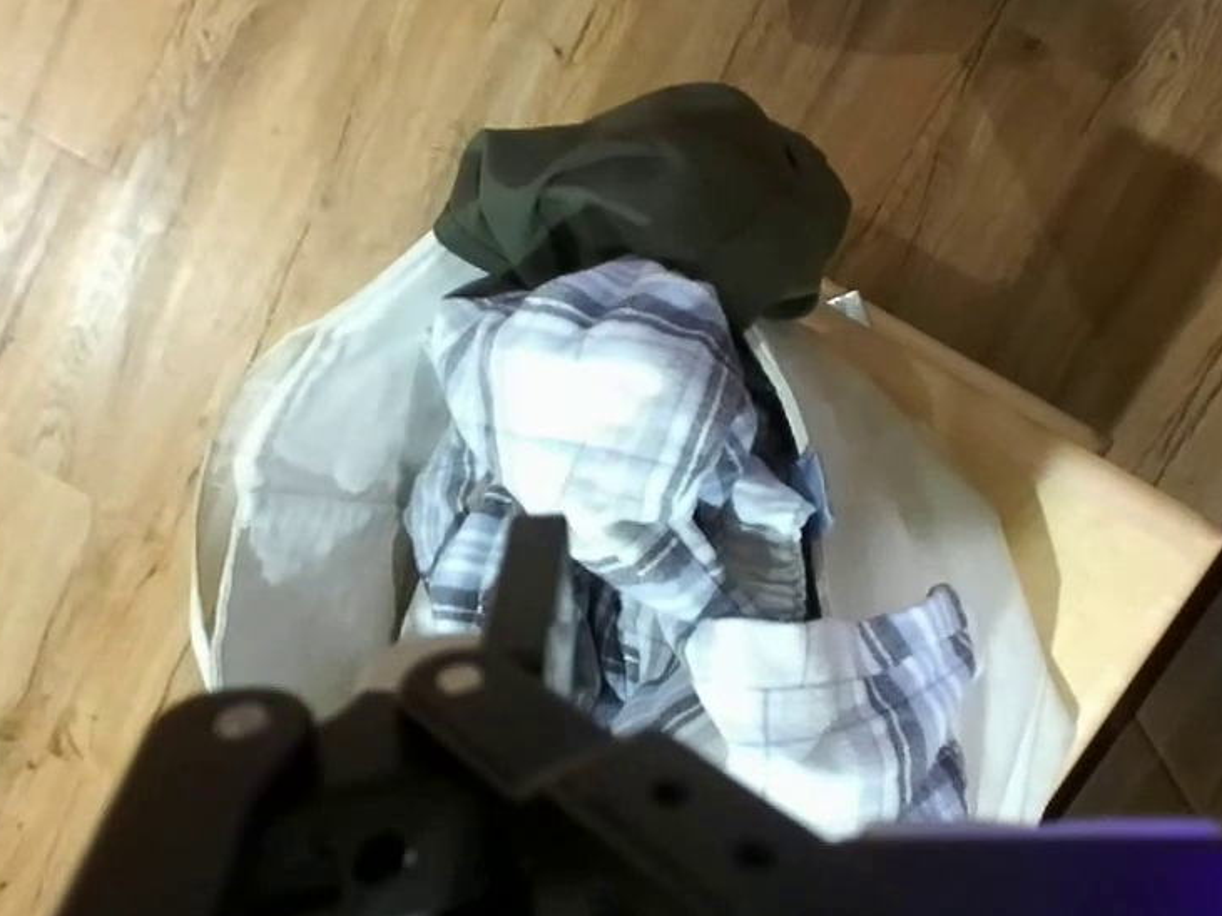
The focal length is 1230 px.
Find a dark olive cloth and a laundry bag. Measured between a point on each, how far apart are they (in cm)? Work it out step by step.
Dark olive cloth: at (691, 183), depth ≈ 44.8 cm
Laundry bag: at (321, 472), depth ≈ 52.6 cm
Gap in the image plane ≈ 19.1 cm
Depth gap = 52.6 − 44.8 = 7.8 cm
Distance = √(gap in the image plane² + depth gap²) = √(19.1² + 7.8²) = 20.6 cm
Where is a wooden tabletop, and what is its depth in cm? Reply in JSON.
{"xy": [1114, 540], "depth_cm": 74.0}
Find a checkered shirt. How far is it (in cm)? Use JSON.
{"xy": [616, 413], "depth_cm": 40.3}
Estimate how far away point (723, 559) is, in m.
0.429
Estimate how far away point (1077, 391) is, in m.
1.176
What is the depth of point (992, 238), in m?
1.163
